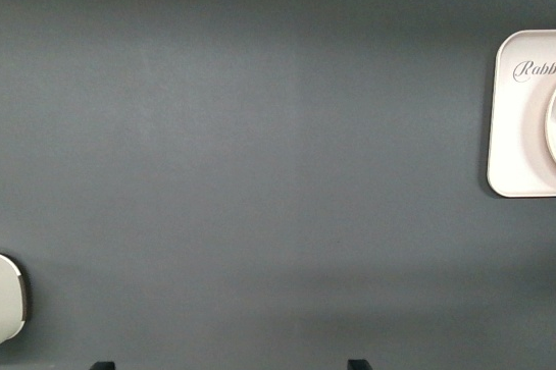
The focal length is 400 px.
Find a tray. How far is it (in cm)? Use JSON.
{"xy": [514, 141], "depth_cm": 54.9}
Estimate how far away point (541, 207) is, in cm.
56.6
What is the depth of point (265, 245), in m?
0.576
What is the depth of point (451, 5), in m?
0.523
